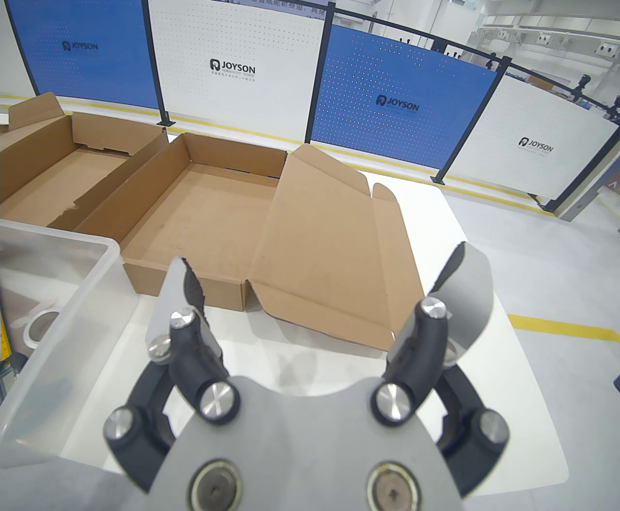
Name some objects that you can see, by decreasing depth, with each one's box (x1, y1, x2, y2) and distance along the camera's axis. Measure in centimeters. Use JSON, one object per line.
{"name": "white barrier panel", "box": [449, 76, 618, 199], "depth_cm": 203.1}
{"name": "blue barrier panel", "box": [311, 26, 495, 169], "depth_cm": 198.6}
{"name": "white barrier panel", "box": [149, 0, 324, 141], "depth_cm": 194.1}
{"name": "open cardboard box", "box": [76, 133, 423, 349], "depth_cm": 34.5}

